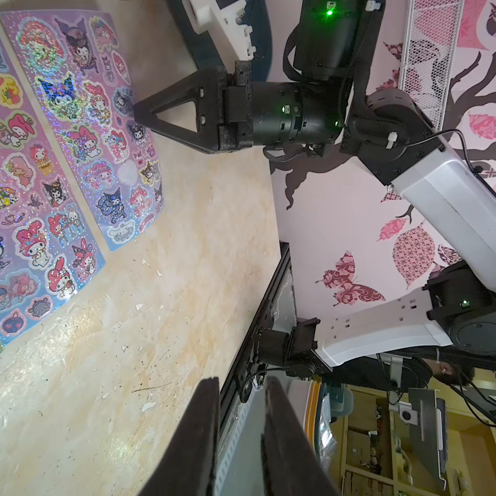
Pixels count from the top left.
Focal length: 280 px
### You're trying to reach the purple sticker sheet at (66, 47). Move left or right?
Left for the purple sticker sheet at (66, 47).

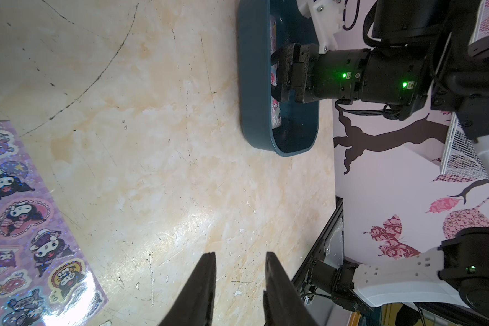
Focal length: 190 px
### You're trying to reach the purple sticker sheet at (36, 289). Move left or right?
Left for the purple sticker sheet at (36, 289).

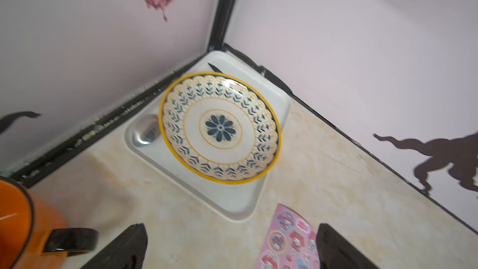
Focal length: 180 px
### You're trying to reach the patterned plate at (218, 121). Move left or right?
Left for the patterned plate at (218, 121).

